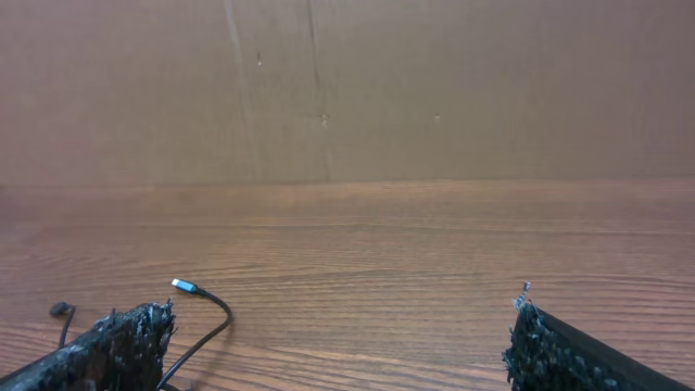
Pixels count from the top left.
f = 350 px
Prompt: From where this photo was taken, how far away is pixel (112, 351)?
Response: 0.072 m.

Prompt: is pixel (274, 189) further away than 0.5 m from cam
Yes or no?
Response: Yes.

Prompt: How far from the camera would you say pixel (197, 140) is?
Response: 0.683 m.

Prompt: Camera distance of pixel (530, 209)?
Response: 0.497 m.

